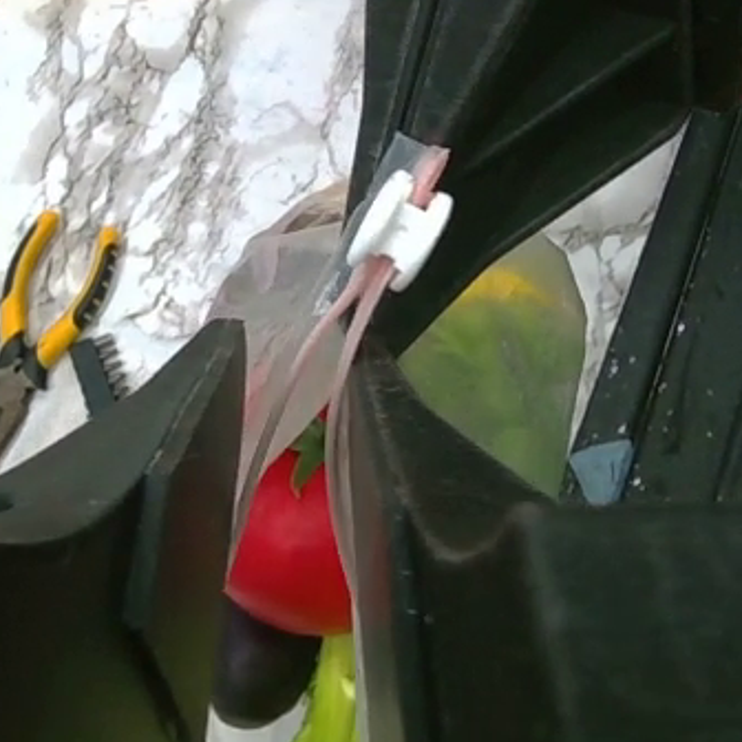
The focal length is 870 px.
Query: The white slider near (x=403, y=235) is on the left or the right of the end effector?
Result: Right
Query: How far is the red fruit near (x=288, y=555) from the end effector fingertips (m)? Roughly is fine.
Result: 0.10 meters
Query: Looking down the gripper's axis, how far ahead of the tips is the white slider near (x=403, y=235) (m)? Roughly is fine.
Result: 0.01 meters
